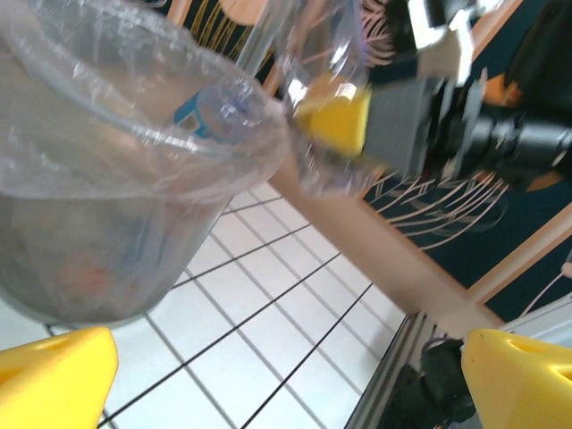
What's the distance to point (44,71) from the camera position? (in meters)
Its depth is about 0.216 meters.
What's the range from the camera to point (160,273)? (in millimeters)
Somewhere near 386 millimeters.
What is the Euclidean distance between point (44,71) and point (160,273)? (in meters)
0.229 meters or so.
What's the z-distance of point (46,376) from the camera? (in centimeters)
It's about 6.8 centimeters away.
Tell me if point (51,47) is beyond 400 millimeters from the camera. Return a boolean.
False
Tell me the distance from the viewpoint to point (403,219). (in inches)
Approximately 32.2 inches.
